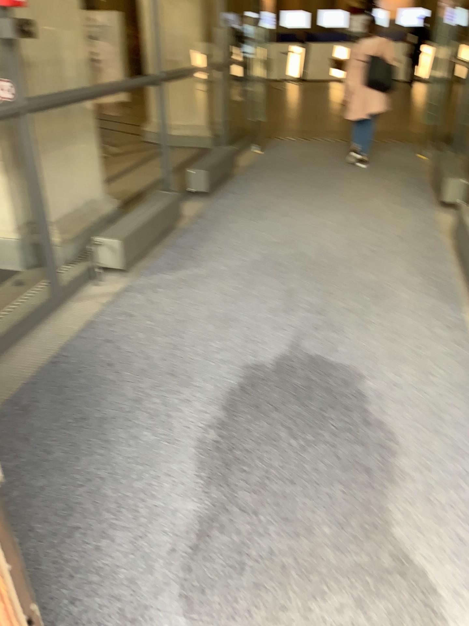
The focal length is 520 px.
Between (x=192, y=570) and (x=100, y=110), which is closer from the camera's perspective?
(x=192, y=570)

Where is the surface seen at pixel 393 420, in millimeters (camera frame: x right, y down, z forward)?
(678, 469, 2225)

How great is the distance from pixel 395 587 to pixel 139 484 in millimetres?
935

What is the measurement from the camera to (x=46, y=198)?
3.64m

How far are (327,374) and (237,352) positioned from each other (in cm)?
49

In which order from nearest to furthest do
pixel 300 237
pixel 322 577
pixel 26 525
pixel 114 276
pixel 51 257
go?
pixel 322 577 < pixel 26 525 < pixel 51 257 < pixel 114 276 < pixel 300 237

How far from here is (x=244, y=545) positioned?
1691 mm

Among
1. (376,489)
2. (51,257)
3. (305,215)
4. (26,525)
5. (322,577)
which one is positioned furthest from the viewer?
(305,215)

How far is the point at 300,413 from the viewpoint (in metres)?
2.28

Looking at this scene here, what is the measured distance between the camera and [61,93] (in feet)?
9.73

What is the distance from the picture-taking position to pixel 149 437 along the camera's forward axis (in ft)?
7.05

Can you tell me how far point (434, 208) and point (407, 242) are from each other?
1.07 meters

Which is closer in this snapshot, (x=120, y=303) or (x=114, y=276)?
(x=120, y=303)

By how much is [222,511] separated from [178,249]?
255cm

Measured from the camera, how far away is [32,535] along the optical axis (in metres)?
1.73

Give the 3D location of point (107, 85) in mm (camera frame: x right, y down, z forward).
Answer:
(-831, -1463, 3363)

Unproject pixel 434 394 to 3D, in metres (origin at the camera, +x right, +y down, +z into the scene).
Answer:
(0.92, 0.38, 2.39)

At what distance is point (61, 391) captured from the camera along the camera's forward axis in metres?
2.43

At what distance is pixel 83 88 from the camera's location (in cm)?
317

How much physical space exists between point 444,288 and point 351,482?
192cm

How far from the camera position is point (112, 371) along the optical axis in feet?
8.43

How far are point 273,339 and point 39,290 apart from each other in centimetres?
162

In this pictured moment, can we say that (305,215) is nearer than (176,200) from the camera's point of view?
No
